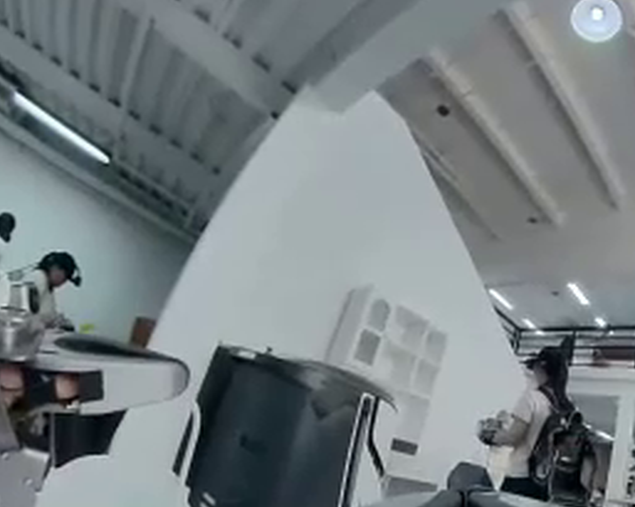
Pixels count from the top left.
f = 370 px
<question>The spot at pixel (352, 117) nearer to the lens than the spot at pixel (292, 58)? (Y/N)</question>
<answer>N</answer>
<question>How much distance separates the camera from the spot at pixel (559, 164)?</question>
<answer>I'd say 5.60m.</answer>
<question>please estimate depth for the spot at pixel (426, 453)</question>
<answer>Approximately 3.03m.</answer>
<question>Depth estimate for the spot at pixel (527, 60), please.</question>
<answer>Maybe 4.46m.</answer>
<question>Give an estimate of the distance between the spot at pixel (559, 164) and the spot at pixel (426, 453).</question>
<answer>About 5.49m, straight-line.</answer>
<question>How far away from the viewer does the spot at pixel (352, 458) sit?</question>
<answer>Looks like 1.35m.</answer>
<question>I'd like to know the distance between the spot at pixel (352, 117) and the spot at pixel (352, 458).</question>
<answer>Just about 2.71m.</answer>
